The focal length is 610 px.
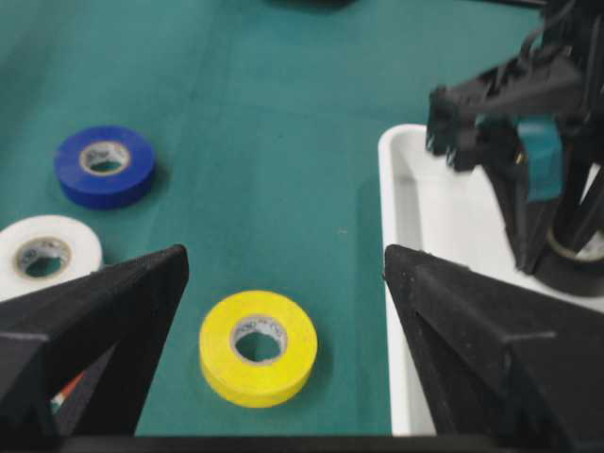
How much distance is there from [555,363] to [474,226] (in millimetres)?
422

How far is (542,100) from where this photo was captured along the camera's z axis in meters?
0.291

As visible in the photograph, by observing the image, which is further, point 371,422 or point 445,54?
point 445,54

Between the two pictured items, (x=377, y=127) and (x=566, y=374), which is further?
(x=377, y=127)

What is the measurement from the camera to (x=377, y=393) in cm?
38.5

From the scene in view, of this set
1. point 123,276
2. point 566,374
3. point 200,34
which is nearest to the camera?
point 566,374

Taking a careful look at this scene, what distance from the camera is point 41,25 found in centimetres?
58.0

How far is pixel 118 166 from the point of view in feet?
1.572

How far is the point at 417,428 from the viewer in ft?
1.197

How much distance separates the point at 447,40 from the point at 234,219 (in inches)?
13.89

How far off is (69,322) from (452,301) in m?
0.064

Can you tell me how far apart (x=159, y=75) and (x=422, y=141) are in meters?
0.246

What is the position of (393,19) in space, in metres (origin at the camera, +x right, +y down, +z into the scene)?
(0.103, -0.238, 0.674)

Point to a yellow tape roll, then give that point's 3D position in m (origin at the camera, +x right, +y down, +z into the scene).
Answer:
[258,360], at (-0.026, 0.079, 0.388)

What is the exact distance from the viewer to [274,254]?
0.444 metres

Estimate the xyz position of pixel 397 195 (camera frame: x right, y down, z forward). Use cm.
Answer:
(7.8, -3.1, 48.5)

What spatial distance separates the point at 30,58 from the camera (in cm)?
54.8

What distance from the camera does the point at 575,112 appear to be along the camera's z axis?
0.964ft
